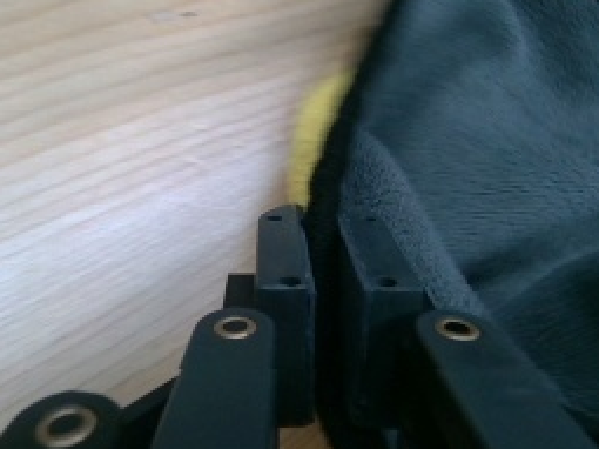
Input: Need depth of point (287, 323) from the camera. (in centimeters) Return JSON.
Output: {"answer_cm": 8.0}
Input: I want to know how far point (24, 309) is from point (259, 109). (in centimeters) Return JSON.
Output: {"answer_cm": 9.4}
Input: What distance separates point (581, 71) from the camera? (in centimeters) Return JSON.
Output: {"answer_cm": 20.7}
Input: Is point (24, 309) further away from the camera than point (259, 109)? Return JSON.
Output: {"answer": false}
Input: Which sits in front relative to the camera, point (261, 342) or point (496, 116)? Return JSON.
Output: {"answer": "point (261, 342)"}
